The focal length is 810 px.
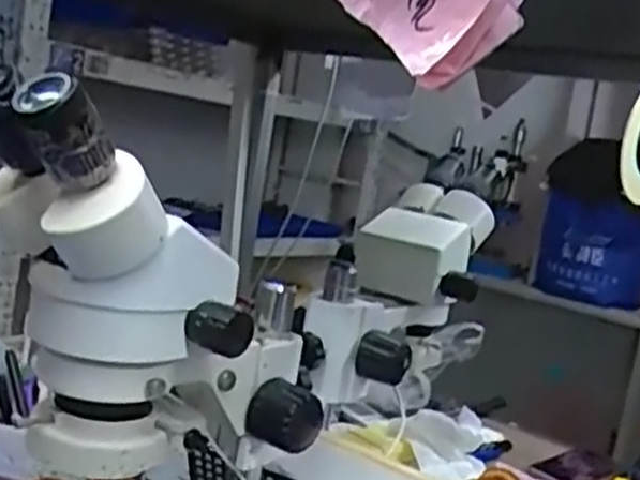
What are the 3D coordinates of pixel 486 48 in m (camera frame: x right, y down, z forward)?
(0.088, -0.102, 0.428)

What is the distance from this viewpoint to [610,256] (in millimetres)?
2101

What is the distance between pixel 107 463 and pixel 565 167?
181.5 cm

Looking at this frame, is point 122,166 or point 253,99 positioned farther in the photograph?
point 253,99

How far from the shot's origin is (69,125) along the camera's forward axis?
0.448 meters

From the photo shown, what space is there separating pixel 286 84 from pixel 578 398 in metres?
1.173

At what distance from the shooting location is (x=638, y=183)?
98.5cm

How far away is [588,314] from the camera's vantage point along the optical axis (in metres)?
2.010

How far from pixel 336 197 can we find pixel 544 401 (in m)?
0.877

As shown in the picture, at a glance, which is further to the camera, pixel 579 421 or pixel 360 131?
pixel 360 131

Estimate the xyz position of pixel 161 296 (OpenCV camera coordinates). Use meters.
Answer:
(-0.100, 0.035, 0.506)

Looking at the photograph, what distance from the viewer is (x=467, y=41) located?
42.7cm

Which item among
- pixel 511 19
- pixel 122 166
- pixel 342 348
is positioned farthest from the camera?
pixel 342 348

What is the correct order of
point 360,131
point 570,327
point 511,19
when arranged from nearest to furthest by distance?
point 511,19, point 570,327, point 360,131

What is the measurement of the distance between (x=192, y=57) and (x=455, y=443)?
1.173m

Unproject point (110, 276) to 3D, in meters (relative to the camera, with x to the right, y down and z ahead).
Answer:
(-0.126, 0.022, 0.488)

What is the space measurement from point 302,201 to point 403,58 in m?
2.019

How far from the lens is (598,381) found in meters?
2.111

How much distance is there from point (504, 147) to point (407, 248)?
151.8 cm

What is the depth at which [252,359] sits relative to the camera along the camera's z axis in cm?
62.2

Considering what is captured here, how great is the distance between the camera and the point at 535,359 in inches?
81.27

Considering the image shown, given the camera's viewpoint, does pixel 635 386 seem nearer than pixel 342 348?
No

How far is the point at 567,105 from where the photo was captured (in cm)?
227.1
